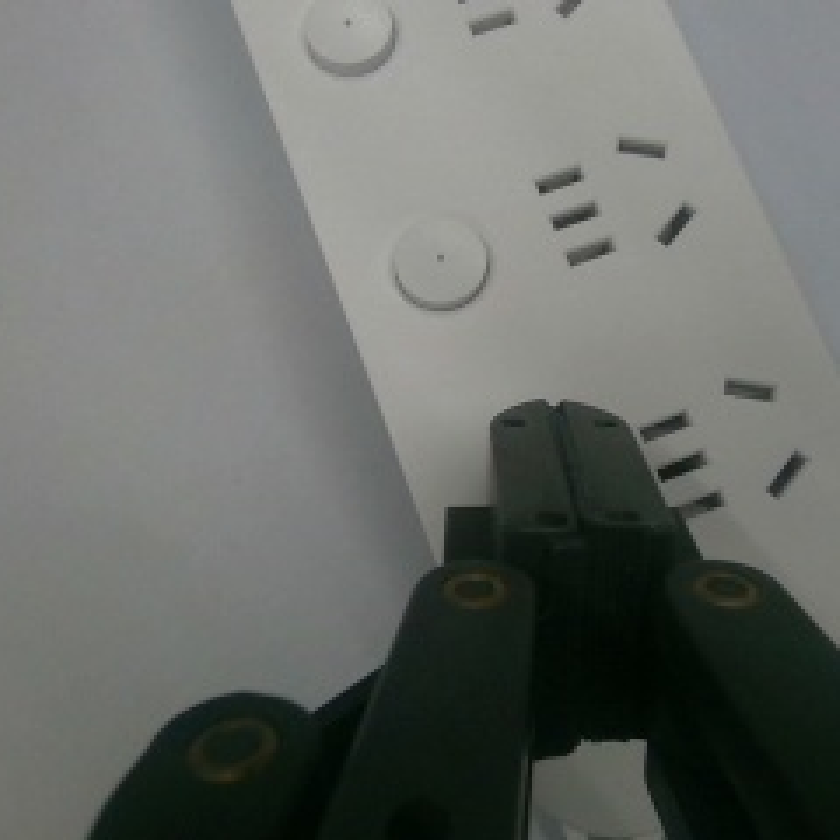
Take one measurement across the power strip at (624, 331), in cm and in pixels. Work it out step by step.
Actual size ~ 6.5 cm
Opposite edges: (392, 435), (782, 261)
Size in the image = sqrt((782 - 392)**2 + (435 - 261)**2) = 427 px
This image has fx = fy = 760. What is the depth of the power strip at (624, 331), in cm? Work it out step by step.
Depth = focal length * actual size / size in the image = 760 * 6.5 / 427 = 11.6 cm
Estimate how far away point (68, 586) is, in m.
0.138
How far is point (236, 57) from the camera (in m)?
0.156
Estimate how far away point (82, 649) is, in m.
0.136
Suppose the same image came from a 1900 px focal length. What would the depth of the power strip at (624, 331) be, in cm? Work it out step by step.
Depth = focal length * actual size / size in the image = 1900 * 6.5 / 427 = 28.9 cm
